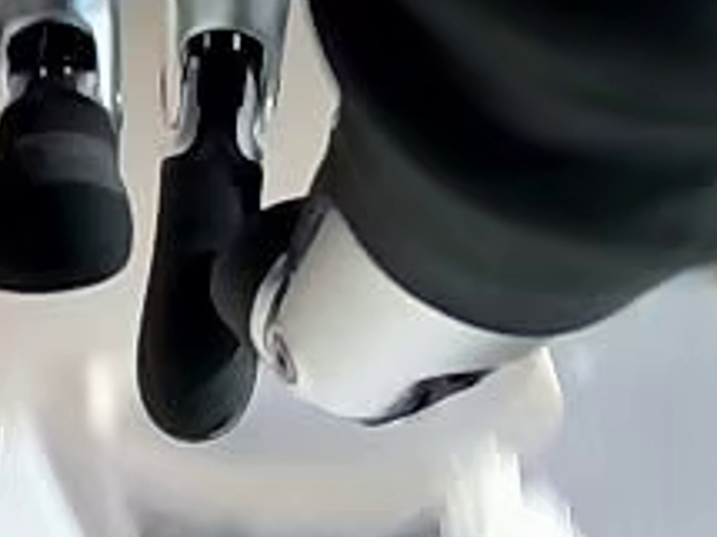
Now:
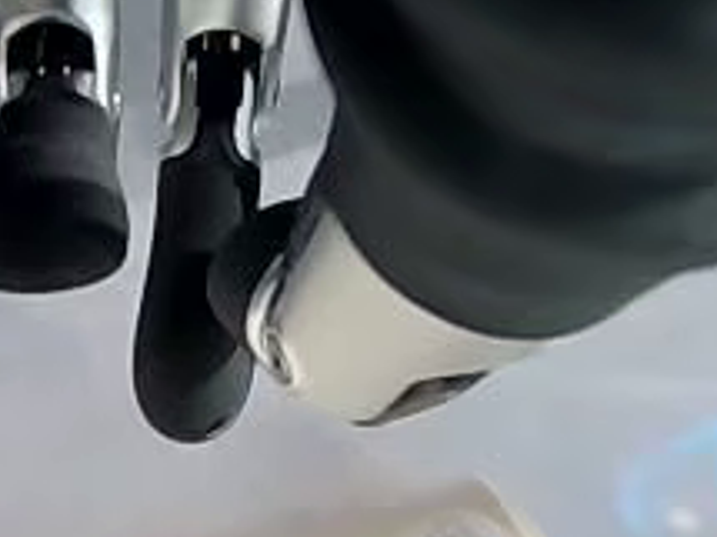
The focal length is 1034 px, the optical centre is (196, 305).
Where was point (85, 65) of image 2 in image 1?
on the gripper
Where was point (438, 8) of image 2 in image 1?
on the gripper
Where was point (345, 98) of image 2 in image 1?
on the gripper
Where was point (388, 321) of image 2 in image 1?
on the gripper
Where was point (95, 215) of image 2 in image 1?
on the gripper
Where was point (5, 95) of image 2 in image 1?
on the gripper
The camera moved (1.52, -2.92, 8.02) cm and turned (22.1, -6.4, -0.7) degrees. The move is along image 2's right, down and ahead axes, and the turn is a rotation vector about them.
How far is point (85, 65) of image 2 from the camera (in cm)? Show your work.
Same point in image 1: it moves with the camera, so can't triangulate
Estimated depth: about 14.7 cm
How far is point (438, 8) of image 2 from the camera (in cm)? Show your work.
Same point in image 1: it moves with the camera, so can't triangulate
Estimated depth: about 6.0 cm
